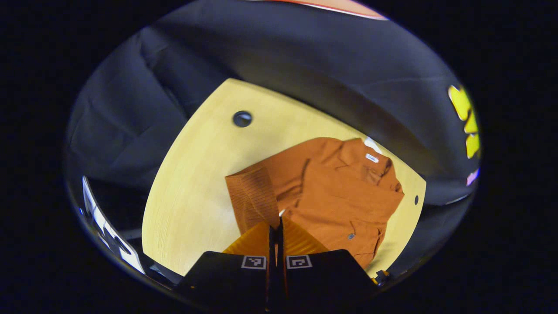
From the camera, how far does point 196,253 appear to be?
0.840ft

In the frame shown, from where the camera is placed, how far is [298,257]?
0.06 meters

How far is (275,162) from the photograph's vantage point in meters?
0.34

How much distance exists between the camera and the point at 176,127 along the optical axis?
515mm

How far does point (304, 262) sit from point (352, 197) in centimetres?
34.3

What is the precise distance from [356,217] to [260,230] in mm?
340

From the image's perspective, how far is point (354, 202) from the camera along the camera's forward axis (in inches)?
13.07

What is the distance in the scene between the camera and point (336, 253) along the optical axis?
6.1cm

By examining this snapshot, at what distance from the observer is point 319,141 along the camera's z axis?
0.37 m

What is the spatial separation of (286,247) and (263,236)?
2.4 centimetres

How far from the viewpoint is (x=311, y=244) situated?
0.08 meters

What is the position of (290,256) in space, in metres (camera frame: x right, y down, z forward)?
(0.007, 0.064, 0.063)

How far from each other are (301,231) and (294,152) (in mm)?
269

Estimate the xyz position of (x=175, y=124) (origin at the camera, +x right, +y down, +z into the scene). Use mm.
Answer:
(-473, -181, 499)

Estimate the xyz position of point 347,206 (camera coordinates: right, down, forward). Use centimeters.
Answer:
(18.9, 14.6, 32.8)

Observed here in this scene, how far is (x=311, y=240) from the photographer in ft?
0.29

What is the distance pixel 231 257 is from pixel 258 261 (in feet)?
0.05
